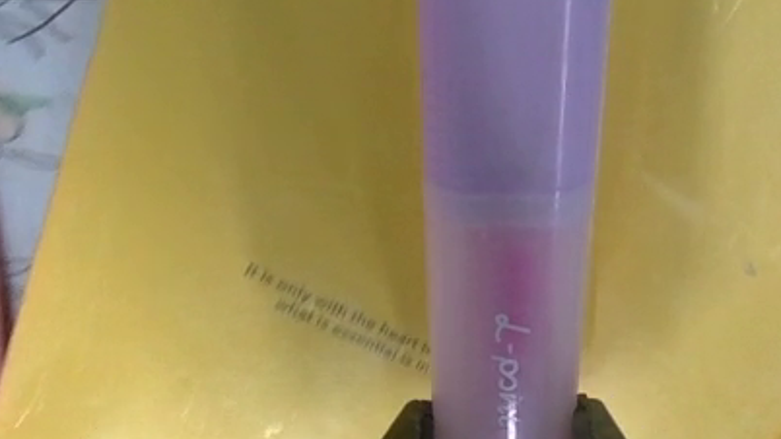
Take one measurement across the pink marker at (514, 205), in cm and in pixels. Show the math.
Actual size ≈ 2.3 cm
Opposite edges: (426, 205), (591, 205)
Size in the image = 591 - 426 = 165 px
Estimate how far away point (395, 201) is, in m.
0.145
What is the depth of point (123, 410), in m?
0.167
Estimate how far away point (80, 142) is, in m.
0.139
